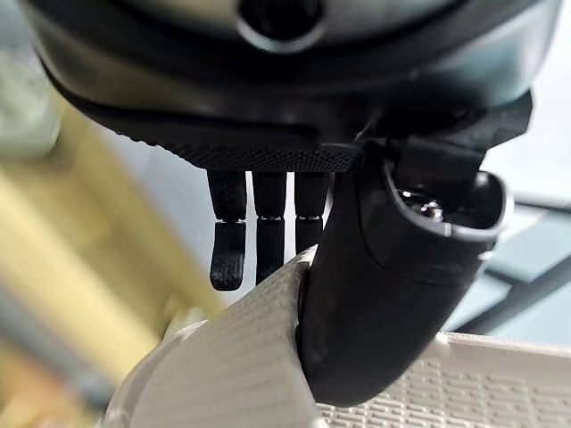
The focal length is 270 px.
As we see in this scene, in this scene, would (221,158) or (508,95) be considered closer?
(508,95)

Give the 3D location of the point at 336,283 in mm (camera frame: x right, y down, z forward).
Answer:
(11, 17, 74)

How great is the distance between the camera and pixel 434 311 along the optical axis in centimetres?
6.9

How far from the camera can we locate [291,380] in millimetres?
77

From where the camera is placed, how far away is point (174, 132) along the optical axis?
6.1cm

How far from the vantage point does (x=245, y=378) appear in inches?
3.25

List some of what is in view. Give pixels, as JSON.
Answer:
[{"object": "ribbed strap", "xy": [235, 366]}]

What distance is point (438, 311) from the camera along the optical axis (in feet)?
0.23

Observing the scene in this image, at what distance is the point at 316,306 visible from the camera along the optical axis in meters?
0.08

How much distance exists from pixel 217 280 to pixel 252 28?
0.12 meters

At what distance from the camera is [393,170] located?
2.42 inches

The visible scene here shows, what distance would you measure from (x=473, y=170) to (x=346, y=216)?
1.18 inches

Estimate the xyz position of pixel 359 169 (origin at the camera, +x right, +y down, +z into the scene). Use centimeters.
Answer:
(1.5, -1.3, 6.5)

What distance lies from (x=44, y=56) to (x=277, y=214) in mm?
122

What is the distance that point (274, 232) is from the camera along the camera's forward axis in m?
0.16

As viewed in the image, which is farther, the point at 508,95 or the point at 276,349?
the point at 276,349

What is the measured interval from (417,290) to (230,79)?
0.06 meters
